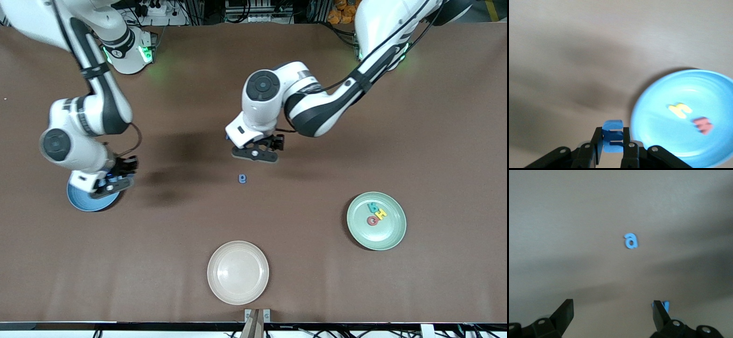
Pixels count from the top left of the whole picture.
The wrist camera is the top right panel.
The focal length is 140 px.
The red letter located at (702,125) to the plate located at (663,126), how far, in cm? roughly 7.0cm
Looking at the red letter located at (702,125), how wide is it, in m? roughly 0.024m
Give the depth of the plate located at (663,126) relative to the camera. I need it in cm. roughly 25.5cm
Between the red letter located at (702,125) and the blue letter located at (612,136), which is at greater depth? the red letter
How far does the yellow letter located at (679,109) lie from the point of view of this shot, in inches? roughly 9.6in
